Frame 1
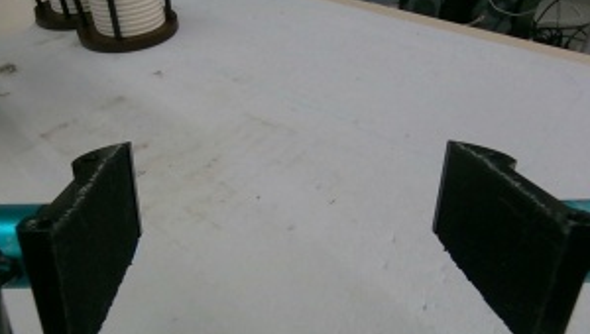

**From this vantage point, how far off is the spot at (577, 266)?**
7.5 centimeters

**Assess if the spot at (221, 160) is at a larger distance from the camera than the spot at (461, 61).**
No

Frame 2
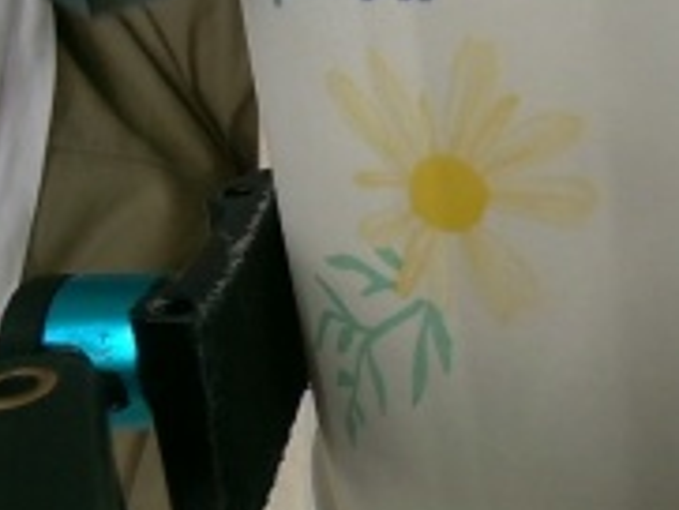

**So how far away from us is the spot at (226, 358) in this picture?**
8.4 centimeters

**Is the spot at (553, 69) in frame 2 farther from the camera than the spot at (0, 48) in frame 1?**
No

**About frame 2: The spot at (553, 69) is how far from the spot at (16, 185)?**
27.1 centimeters

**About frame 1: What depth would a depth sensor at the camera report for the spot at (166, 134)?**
31.0 centimeters

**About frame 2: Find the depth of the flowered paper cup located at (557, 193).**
6.8 centimeters

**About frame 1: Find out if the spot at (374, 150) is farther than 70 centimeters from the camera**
No

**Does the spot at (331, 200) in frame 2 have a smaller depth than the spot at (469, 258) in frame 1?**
Yes

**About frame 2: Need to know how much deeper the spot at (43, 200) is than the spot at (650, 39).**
25.1 centimeters

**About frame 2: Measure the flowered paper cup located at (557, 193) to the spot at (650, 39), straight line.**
1.5 centimeters

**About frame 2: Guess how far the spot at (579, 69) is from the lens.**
6.4 centimeters

